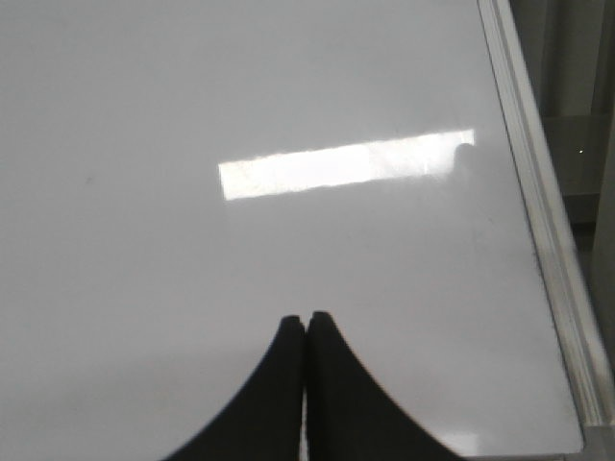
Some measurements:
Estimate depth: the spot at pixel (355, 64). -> Approx. 298 millimetres.
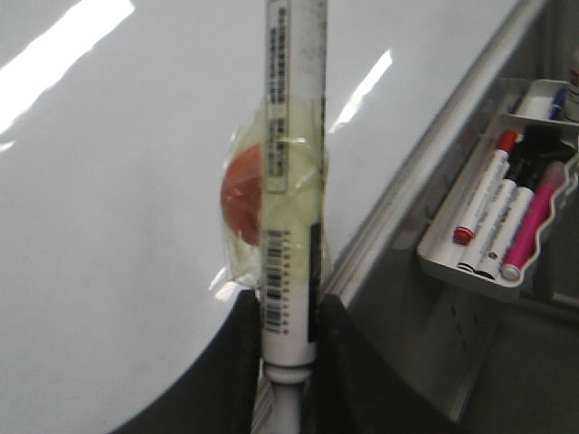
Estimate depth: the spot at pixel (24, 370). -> Approx. 173 millimetres.
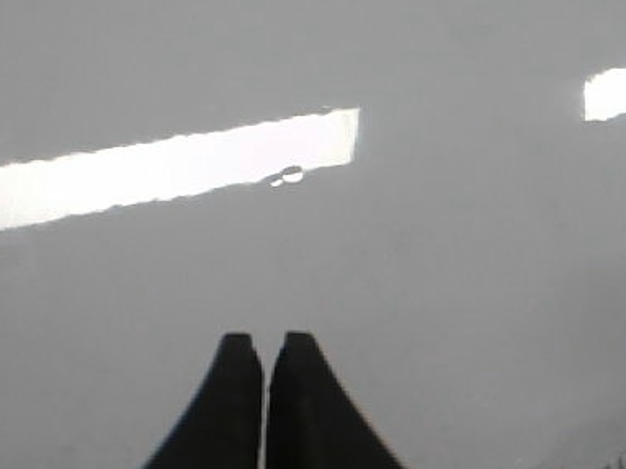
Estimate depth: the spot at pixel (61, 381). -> Approx. 274 millimetres.
